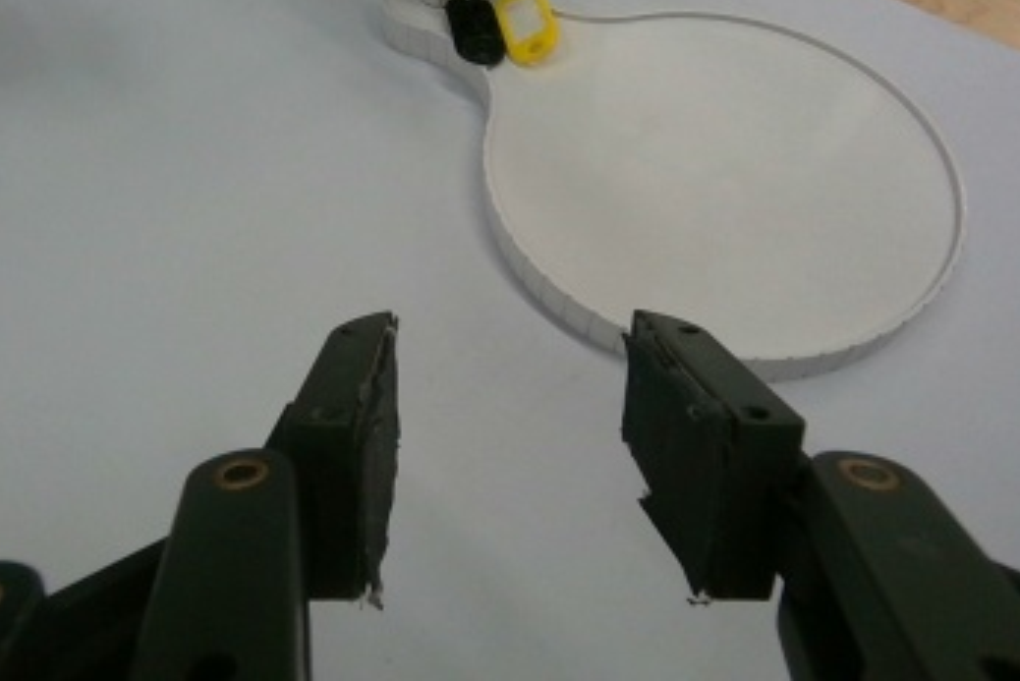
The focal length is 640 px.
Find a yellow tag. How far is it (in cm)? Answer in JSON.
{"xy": [523, 7], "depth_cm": 26.8}
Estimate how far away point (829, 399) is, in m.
0.201
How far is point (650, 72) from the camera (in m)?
0.260
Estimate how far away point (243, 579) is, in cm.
5.5
